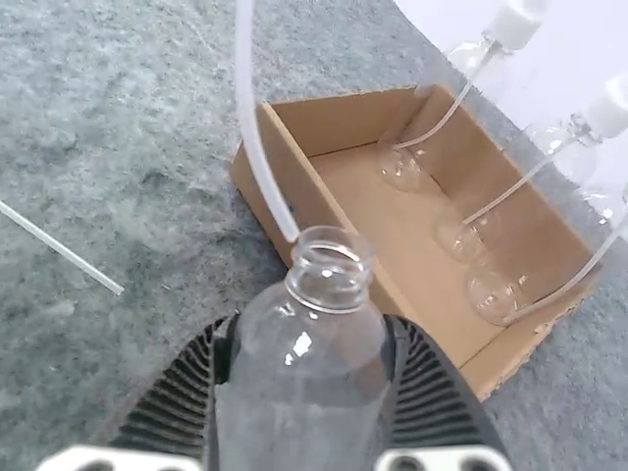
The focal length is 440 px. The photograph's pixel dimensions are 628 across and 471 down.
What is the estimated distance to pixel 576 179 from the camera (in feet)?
0.771

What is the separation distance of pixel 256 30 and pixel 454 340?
266 mm

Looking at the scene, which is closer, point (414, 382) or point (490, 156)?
point (414, 382)

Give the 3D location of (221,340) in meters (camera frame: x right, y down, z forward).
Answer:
(-0.026, 0.026, 0.111)

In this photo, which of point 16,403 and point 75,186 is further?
point 75,186

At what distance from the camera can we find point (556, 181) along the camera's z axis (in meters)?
0.248

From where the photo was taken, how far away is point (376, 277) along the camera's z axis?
0.175 m

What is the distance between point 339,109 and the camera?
25.5 cm

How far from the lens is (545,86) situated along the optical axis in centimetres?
42.0

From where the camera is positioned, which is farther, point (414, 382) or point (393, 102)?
point (393, 102)

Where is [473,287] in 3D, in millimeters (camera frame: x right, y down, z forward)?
(96, 32, 284)

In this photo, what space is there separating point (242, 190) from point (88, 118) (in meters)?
0.086

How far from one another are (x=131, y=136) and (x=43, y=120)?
4.0 centimetres

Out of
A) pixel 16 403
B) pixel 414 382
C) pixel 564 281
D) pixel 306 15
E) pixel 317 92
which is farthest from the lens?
pixel 306 15

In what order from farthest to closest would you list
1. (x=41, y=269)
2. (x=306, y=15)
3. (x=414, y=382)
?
(x=306, y=15)
(x=41, y=269)
(x=414, y=382)

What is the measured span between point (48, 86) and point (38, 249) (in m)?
0.098

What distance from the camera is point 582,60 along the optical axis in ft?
1.287

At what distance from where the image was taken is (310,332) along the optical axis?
4.13 inches

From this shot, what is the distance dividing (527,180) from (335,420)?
0.739 feet

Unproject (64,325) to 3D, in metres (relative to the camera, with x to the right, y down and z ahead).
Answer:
(-0.101, 0.035, 0.173)

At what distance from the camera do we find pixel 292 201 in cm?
20.6

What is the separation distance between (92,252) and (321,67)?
0.234m

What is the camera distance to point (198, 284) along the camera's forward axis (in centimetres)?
20.6
